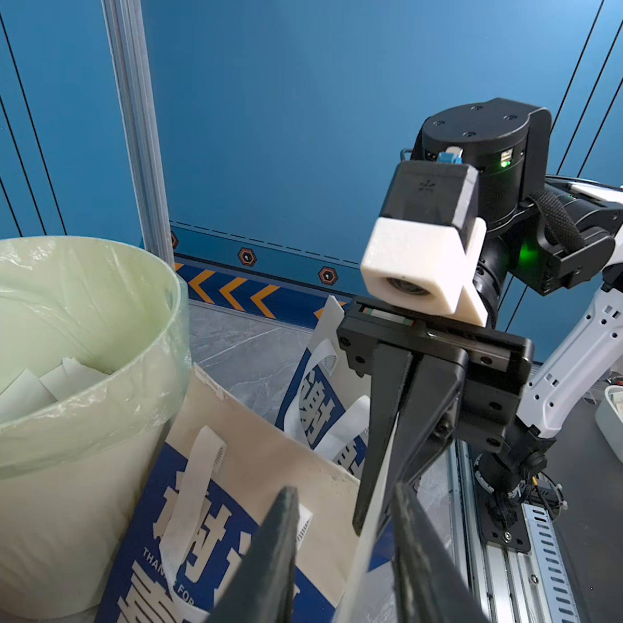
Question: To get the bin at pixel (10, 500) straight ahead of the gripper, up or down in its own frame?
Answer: down

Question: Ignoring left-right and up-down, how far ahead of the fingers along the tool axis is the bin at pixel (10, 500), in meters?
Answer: about 0.10 meters

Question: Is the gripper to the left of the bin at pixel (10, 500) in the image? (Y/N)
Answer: N

